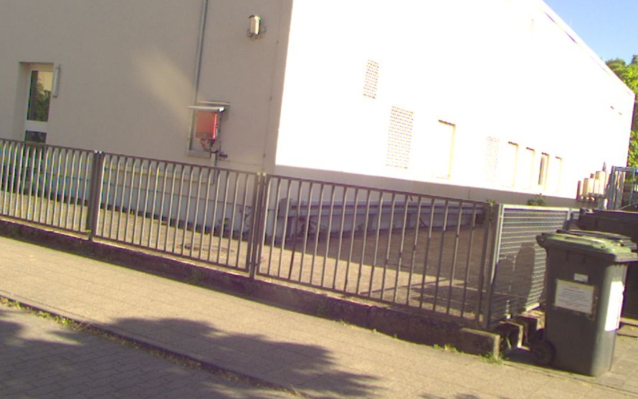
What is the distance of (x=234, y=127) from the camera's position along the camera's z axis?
13827mm

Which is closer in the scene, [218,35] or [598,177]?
[218,35]

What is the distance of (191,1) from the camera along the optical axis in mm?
14515

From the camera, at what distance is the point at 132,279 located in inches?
294

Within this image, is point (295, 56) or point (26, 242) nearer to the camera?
point (26, 242)

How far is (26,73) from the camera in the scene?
17.7 m

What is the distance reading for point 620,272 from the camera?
227 inches

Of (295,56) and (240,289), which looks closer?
(240,289)

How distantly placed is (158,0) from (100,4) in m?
1.85

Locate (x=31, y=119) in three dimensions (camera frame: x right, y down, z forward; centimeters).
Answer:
(-733, -198, 1817)

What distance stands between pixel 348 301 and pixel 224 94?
8.06 metres

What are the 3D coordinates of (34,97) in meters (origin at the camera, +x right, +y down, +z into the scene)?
(-7.29, -2.52, 18.21)

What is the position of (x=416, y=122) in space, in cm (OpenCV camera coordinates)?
(253, -194, 1820)

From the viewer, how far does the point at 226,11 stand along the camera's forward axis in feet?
45.8

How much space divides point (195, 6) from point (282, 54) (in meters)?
2.49

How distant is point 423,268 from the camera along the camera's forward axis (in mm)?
11826

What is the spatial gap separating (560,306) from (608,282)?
44 cm

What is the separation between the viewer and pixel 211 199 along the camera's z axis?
14.1 m

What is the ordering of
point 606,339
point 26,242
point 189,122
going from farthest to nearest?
point 189,122 → point 26,242 → point 606,339

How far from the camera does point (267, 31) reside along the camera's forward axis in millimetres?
13401

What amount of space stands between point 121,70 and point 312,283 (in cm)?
912

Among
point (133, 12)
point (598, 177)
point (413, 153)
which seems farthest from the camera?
point (598, 177)

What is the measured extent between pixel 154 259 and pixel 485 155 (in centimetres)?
1667
